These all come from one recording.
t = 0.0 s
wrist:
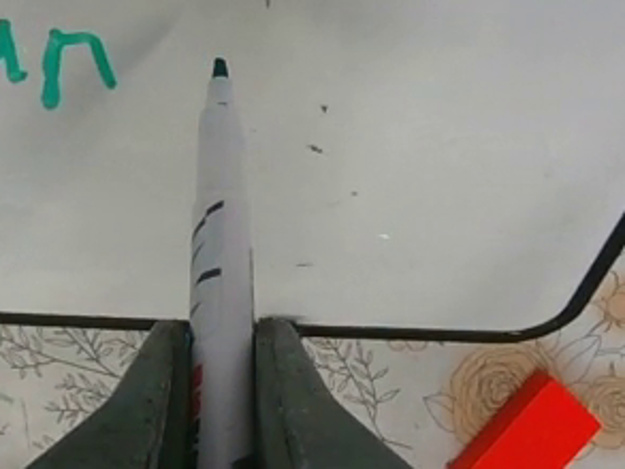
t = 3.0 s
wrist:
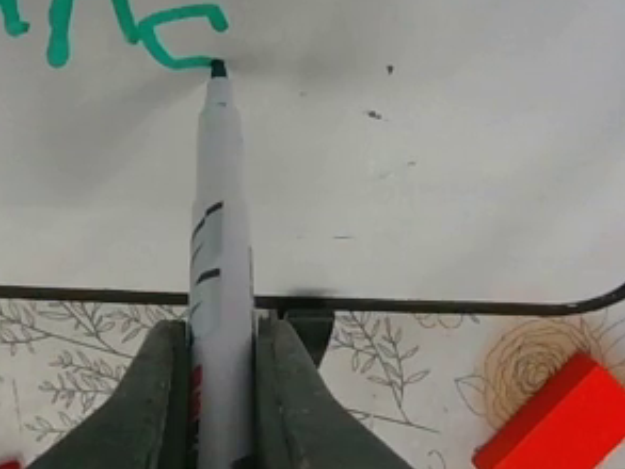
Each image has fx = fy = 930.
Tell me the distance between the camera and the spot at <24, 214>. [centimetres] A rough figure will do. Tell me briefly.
21 cm.

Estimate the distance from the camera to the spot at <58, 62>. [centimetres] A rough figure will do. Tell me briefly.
17 cm, roughly.

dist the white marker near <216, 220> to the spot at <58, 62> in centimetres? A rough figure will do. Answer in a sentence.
I'd say 5 cm.

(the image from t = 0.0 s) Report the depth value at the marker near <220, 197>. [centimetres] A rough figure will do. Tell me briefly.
Close to 15 cm.

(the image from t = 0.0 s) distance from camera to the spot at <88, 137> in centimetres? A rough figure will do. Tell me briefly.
About 22 cm.

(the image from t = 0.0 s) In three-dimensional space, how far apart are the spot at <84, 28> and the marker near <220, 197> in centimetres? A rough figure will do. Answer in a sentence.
They're about 7 cm apart.

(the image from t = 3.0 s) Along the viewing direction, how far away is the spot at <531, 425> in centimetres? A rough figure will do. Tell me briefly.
Around 29 cm.

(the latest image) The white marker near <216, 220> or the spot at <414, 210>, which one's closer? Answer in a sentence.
The white marker near <216, 220> is nearer.

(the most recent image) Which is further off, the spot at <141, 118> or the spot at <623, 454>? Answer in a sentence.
The more distant is the spot at <623, 454>.

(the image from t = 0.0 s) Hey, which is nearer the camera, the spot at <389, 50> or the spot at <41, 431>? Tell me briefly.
the spot at <389, 50>

